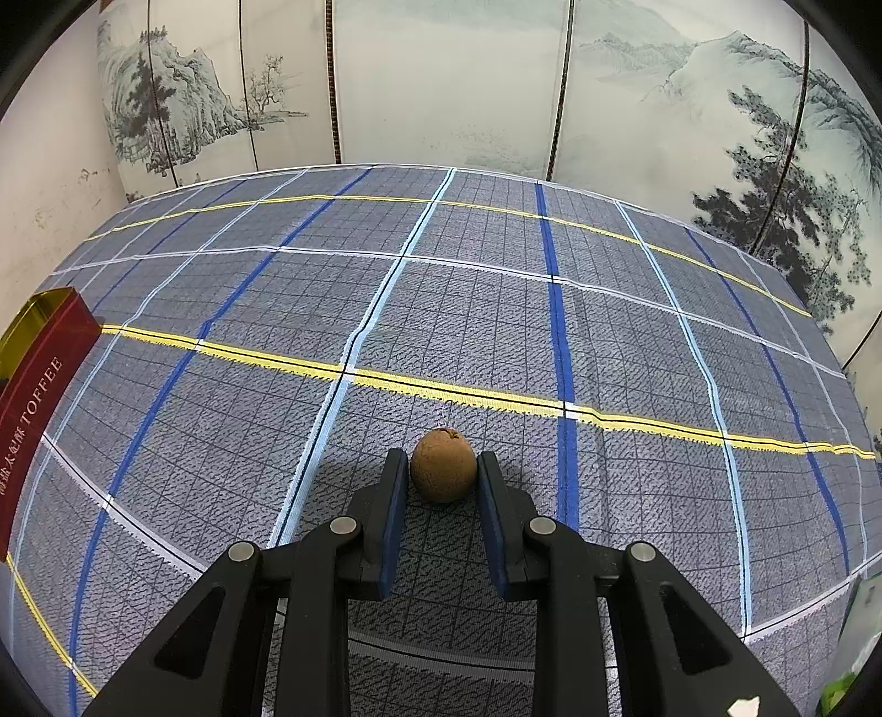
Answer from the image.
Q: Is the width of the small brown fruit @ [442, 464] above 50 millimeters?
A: Nope.
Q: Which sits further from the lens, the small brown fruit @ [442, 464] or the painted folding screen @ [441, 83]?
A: The painted folding screen.
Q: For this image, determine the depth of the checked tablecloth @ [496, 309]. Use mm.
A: 190 millimeters.
